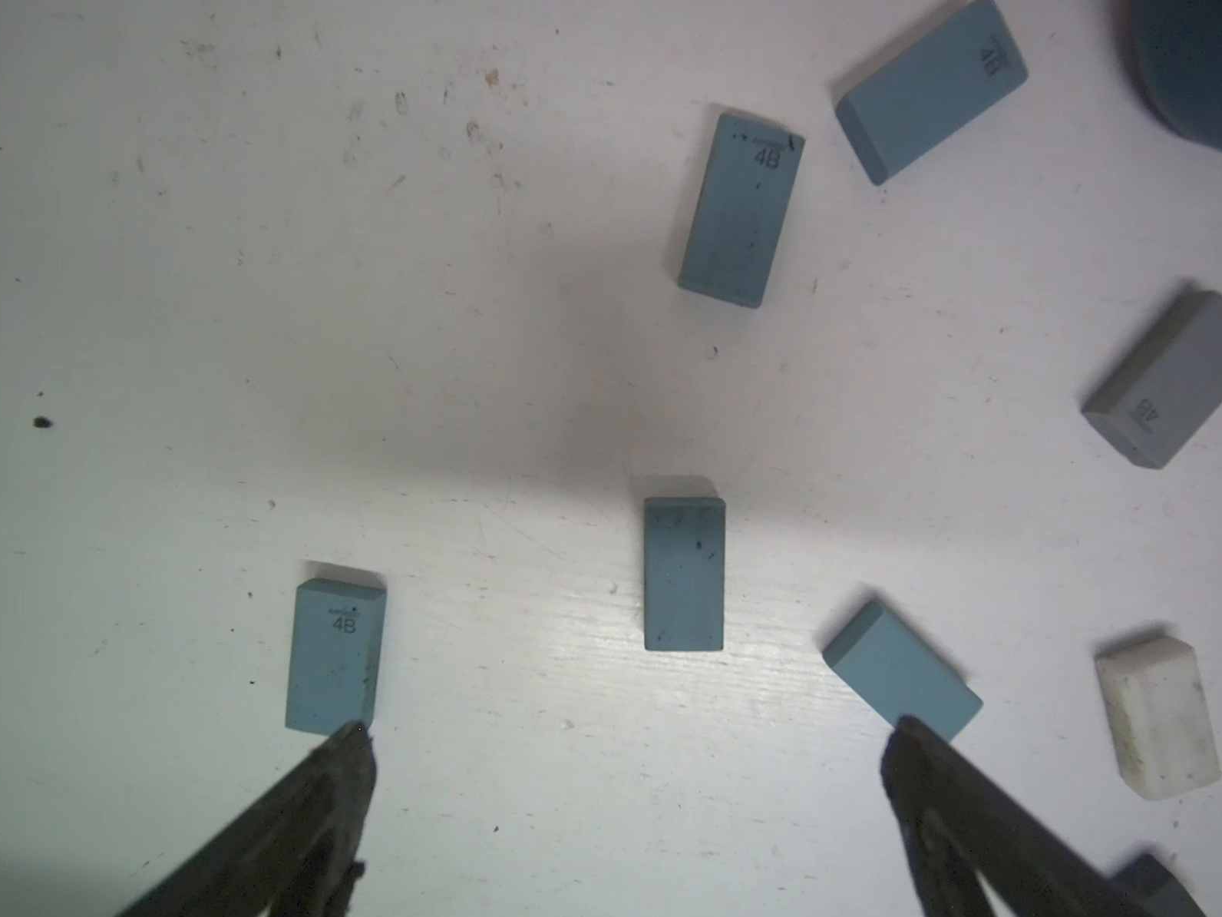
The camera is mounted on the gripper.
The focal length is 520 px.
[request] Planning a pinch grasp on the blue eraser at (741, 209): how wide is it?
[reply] 2.4 cm
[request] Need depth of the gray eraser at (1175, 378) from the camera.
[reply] 14.9 cm
